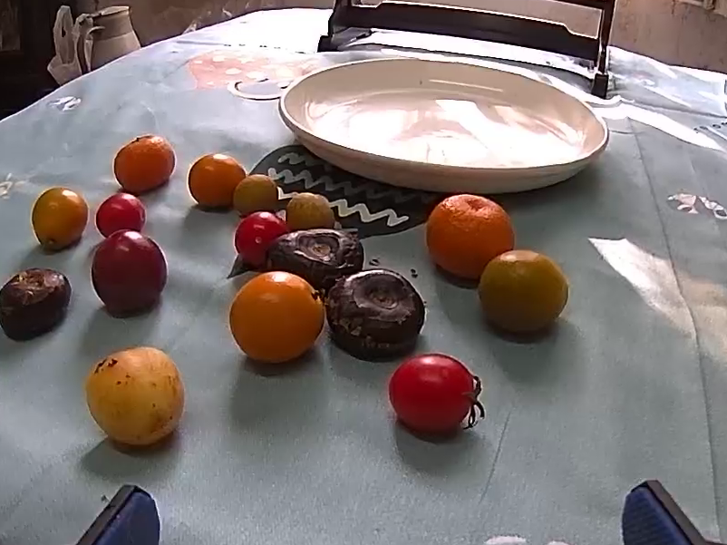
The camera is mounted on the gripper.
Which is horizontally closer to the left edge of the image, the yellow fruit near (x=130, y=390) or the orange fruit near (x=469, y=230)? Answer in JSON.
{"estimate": "the yellow fruit"}
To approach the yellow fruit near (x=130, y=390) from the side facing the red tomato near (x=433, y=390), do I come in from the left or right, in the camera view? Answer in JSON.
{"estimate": "right"}
